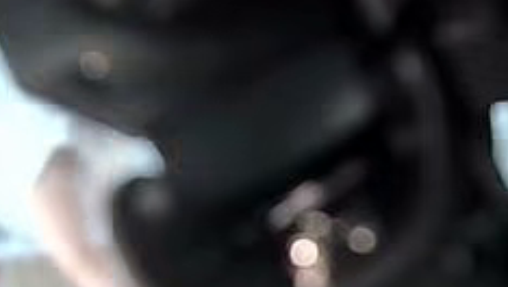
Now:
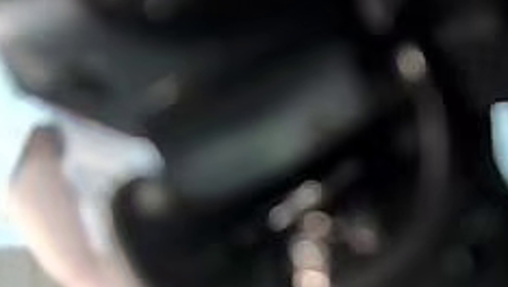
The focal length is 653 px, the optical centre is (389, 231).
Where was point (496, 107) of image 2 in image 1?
on the gripper
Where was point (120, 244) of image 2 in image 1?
on the gripper
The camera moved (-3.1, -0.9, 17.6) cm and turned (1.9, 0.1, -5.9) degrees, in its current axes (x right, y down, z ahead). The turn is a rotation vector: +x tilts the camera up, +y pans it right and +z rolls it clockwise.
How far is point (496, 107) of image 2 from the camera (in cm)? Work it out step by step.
In image 1: it moves with the camera, so can't triangulate
Estimated depth ~ 7.6 cm
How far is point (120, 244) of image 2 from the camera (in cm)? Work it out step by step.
In image 1: it moves with the camera, so can't triangulate
Estimated depth ~ 6.8 cm
